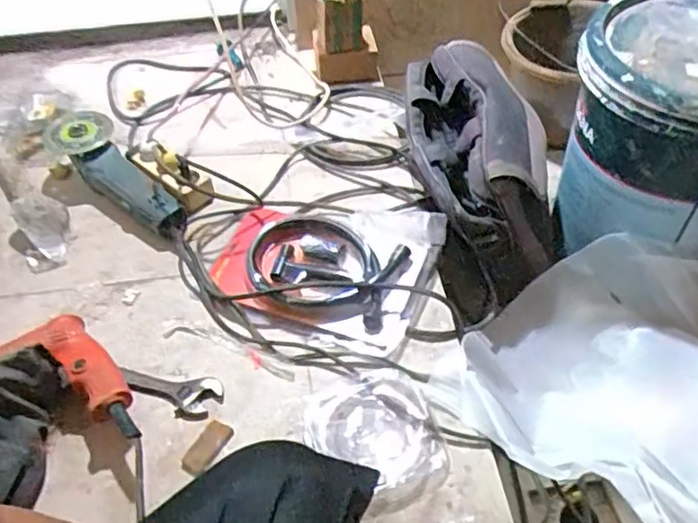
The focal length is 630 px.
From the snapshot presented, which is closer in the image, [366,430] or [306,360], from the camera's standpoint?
[366,430]

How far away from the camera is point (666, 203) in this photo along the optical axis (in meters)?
0.834

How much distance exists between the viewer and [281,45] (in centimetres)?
131.3

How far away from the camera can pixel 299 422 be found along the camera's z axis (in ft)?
2.291

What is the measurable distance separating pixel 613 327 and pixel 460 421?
332mm

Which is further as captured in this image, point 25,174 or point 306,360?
point 25,174

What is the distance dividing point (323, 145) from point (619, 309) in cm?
53.8

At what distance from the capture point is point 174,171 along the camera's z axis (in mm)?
937

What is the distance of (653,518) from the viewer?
2.014ft

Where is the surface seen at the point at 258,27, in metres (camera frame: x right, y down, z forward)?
(-0.189, -0.489, 1.324)

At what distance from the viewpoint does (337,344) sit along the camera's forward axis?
81.4cm

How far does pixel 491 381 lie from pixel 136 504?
44.6 cm

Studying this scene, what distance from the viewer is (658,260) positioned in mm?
891

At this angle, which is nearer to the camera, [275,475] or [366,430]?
[275,475]

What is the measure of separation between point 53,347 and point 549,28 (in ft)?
3.498

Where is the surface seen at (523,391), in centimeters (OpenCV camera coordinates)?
(23.6, 17.6, 85.9)

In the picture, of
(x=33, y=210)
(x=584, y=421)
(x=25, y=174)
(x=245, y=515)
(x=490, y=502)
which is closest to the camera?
(x=245, y=515)

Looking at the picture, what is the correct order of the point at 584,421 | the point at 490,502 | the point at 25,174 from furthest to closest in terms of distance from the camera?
the point at 25,174 → the point at 584,421 → the point at 490,502

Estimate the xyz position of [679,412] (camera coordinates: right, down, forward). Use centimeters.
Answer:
(40.0, 18.2, 76.7)

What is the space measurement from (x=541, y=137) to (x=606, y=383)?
0.378 meters

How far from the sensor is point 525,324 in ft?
3.028

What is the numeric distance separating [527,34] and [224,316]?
0.849 m

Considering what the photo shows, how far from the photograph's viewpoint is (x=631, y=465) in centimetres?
67.2
